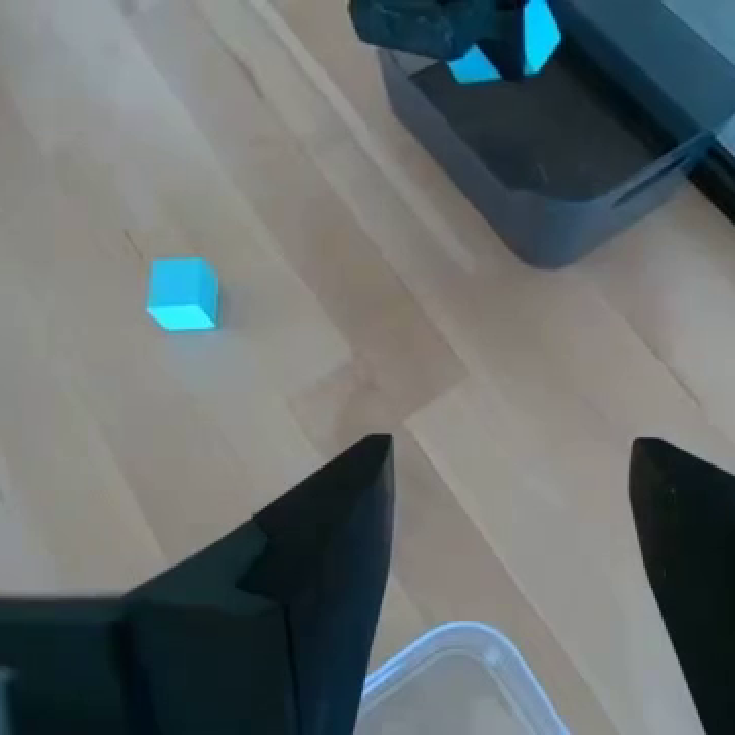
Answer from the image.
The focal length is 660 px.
Q1. How far is it, along the gripper's heading, from the fingertips to the teal block near (182, 284) (cm)? Answer in JSON.
A1. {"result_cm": 26.2}

Q2. If the end effector should aim straight at the grey bin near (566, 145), what in-plane move is needed (cm)? Answer in JSON. Use signs: + is left and up.
A2. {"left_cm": -6.9, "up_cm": 4.2}

Q3. how far do the fingers have to go forward to get to the grey bin
I need it in cm. Answer in JSON.
A3. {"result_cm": 36.5}

Q4. does the gripper need to shift left to line up with the teal block near (182, 284)
Answer in JSON.
A4. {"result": true}

